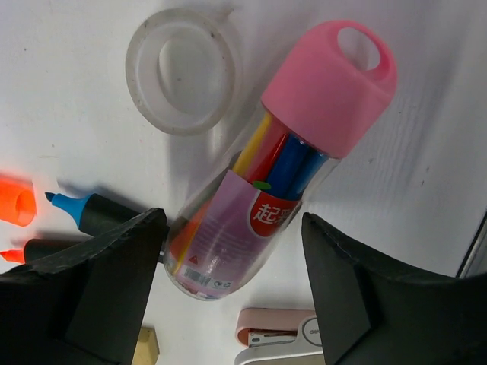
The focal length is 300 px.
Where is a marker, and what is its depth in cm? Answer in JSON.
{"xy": [294, 150], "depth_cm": 11.0}
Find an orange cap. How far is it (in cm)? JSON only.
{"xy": [17, 201], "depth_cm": 18.6}
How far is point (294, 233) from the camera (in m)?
0.172
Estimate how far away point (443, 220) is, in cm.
15.5
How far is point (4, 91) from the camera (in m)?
0.162
